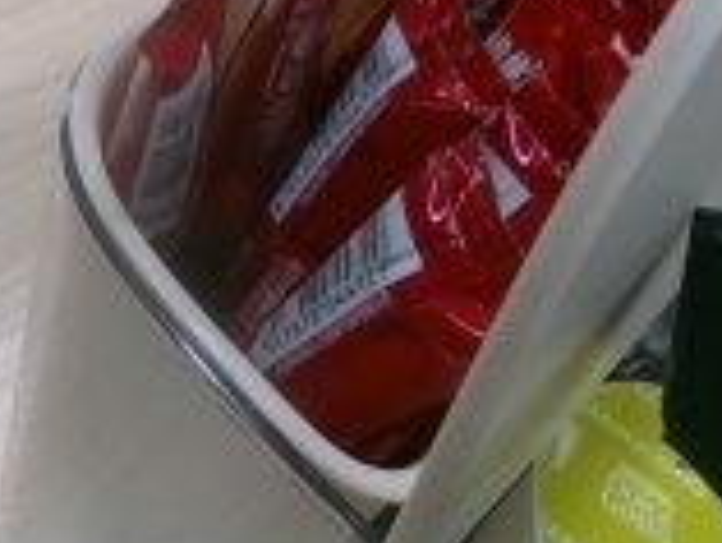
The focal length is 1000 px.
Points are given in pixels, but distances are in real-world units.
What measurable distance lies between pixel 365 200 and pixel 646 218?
0.218 ft

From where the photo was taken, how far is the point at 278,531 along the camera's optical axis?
0.118 m

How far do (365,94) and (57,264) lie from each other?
0.049 metres

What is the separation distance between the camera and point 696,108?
0.234 ft

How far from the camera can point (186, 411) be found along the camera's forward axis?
0.119 m

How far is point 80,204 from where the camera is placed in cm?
11.8

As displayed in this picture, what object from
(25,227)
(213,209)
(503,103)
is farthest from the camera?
(25,227)

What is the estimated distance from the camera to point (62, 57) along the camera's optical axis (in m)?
0.326

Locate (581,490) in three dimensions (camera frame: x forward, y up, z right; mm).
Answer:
(144, -29, 28)

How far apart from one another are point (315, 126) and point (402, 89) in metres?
0.025

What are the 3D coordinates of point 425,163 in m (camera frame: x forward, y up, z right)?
(0.137, 0.015, 0.008)

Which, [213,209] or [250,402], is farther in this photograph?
[213,209]

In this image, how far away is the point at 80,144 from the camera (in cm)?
12.1

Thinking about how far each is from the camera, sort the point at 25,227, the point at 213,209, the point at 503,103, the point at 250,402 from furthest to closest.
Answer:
the point at 25,227
the point at 213,209
the point at 503,103
the point at 250,402

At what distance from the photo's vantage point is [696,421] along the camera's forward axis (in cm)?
9.5

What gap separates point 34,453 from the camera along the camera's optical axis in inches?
6.45

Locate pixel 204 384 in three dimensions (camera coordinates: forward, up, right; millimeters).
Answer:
(113, -13, -18)

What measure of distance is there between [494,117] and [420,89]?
0.010 m

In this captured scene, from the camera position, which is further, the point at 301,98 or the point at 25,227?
the point at 25,227

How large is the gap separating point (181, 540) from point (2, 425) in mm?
121

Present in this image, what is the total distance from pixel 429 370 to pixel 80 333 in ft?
0.153

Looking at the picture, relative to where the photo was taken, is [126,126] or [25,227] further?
[25,227]

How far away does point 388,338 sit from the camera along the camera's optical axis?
12.4 centimetres
